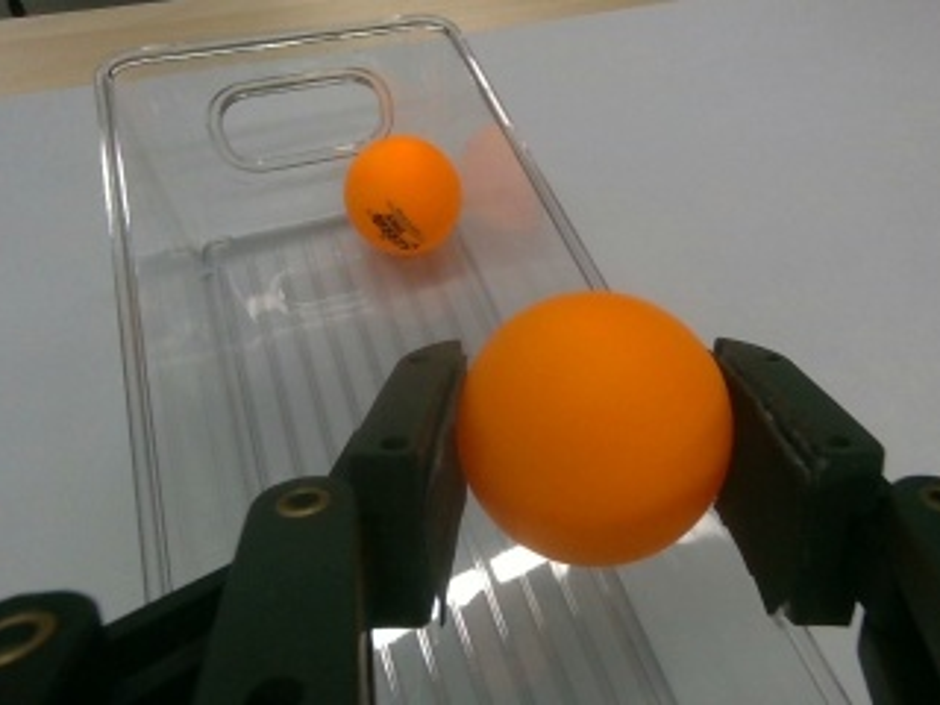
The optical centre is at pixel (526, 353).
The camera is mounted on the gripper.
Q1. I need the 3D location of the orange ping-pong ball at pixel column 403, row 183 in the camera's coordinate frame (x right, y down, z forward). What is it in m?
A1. (-0.039, -0.054, 0.203)

